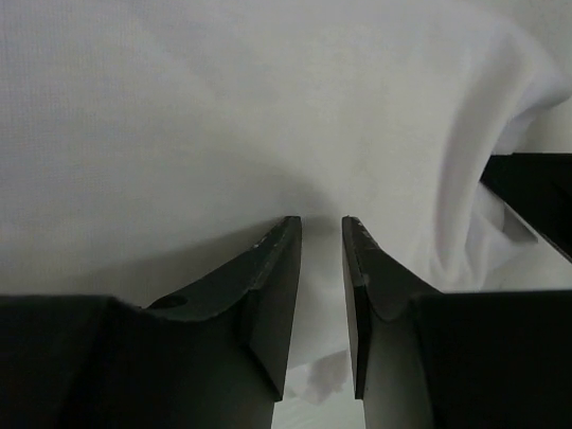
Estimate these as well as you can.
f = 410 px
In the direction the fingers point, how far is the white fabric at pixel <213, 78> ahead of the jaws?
About 2.1 centimetres
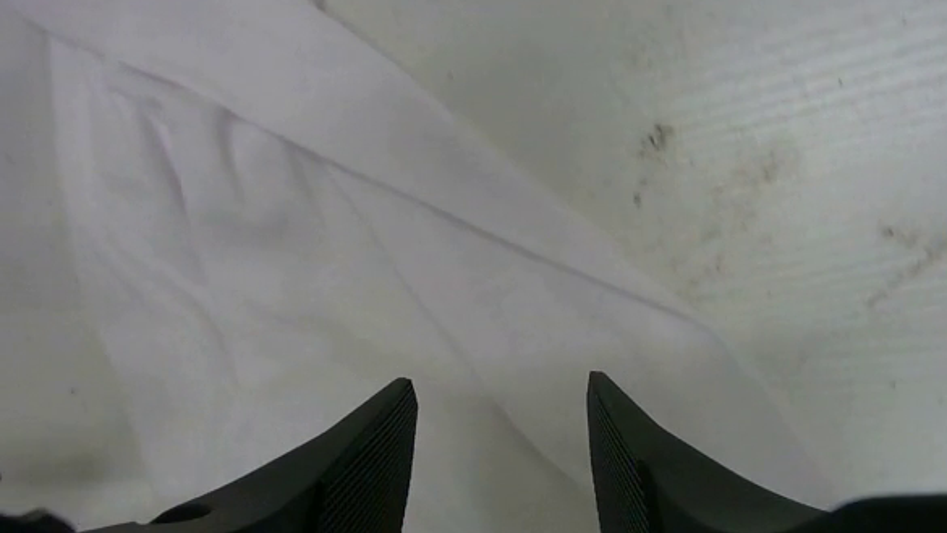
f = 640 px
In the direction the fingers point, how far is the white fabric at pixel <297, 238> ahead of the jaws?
About 8.6 centimetres
